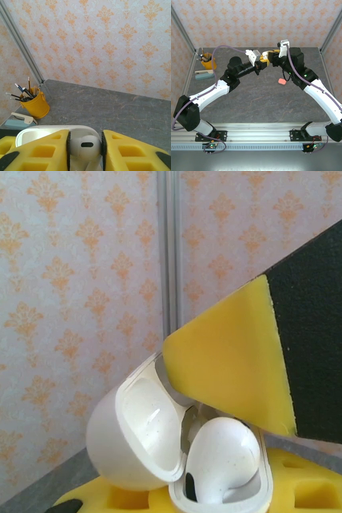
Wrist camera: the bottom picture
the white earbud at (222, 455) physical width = 1.6cm
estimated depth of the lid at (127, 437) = 5.6cm
